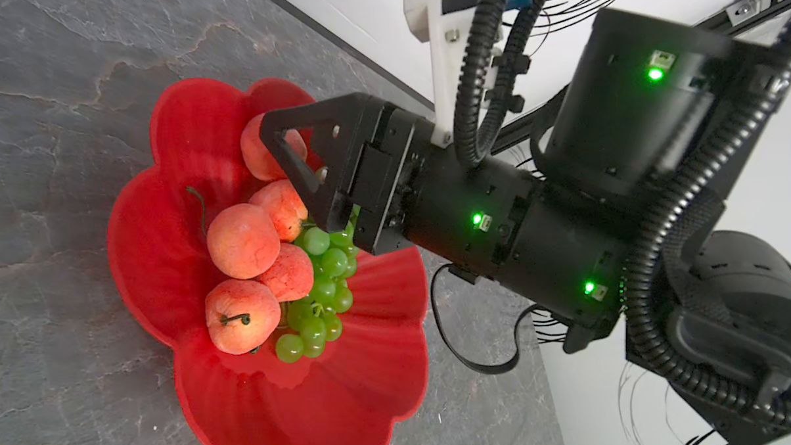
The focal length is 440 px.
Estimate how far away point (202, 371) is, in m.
0.243
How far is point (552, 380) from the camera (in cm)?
75.3
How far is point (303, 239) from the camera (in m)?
0.309
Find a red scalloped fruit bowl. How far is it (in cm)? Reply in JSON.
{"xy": [268, 411], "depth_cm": 26.7}
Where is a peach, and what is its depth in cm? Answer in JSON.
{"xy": [242, 307], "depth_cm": 25.3}
